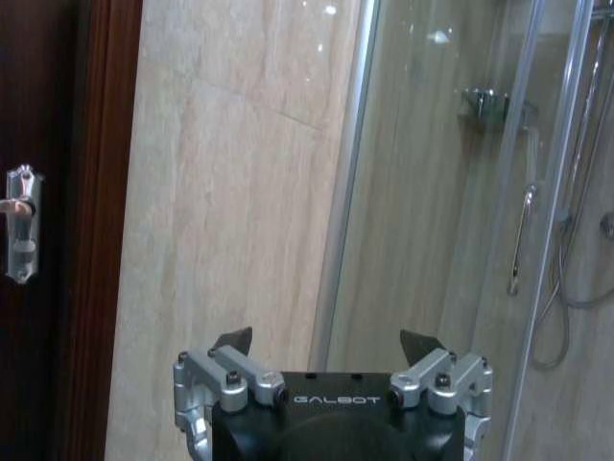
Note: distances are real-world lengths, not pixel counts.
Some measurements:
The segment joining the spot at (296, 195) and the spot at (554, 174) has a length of 49.0 centimeters.
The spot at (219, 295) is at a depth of 62.5 centimeters.
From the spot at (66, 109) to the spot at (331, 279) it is 58.0 centimeters.
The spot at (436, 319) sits 62.6 centimeters from the camera.
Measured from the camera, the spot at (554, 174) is 53.2 centimeters away.
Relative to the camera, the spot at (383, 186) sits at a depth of 73.7 centimeters.
